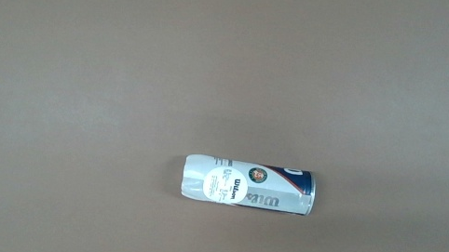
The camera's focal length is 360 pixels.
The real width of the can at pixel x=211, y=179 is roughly 7 centimeters.
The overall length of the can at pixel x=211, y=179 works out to 21 centimeters.
